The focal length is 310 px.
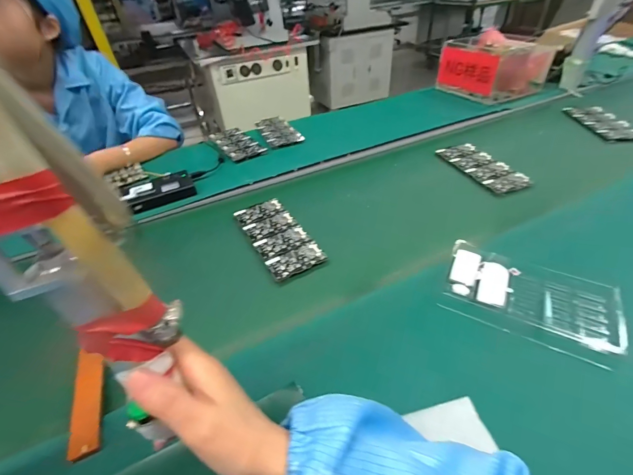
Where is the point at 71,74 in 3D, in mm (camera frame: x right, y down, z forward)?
(-637, -424, 810)

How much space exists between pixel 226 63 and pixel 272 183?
183.3 centimetres

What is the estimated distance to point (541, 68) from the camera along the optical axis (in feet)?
3.485

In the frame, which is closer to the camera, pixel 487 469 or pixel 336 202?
pixel 487 469

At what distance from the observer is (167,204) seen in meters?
0.696

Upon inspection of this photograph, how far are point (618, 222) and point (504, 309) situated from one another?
0.998 ft

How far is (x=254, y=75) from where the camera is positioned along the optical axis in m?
2.290

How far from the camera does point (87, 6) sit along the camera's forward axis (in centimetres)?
177.1

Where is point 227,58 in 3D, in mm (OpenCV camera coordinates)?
(-606, -1217, 2116)

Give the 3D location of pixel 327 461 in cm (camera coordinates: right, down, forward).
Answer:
(0.7, 14.2, 19.8)

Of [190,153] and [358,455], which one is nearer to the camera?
[358,455]

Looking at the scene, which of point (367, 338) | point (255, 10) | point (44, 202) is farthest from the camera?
point (255, 10)

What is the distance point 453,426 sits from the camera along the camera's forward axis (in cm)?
32.7

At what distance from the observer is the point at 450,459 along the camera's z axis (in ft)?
0.785

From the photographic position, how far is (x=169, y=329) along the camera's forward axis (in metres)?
0.199

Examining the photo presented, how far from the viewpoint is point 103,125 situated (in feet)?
3.035

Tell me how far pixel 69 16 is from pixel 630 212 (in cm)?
129.2

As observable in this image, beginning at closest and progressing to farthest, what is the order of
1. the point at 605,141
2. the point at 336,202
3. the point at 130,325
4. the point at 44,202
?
the point at 44,202 < the point at 130,325 < the point at 336,202 < the point at 605,141

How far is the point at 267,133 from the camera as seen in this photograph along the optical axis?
3.173ft

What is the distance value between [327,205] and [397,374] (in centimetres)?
36.0

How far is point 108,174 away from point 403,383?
32.92 inches

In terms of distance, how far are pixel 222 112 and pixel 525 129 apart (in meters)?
2.116

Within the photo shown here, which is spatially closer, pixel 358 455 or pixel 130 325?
pixel 130 325
